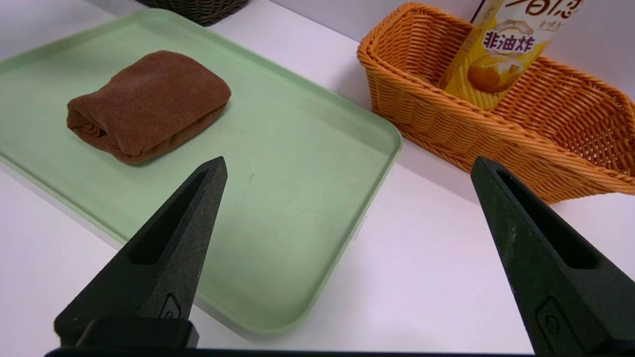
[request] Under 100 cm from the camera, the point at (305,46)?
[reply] Yes
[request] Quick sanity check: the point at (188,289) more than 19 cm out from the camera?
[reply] No
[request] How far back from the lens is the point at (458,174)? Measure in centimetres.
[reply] 36.1 cm
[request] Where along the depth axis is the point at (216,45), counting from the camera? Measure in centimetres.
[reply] 41.9 cm
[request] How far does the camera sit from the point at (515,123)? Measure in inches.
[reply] 16.9 in
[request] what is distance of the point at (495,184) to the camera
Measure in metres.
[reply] 0.100 m
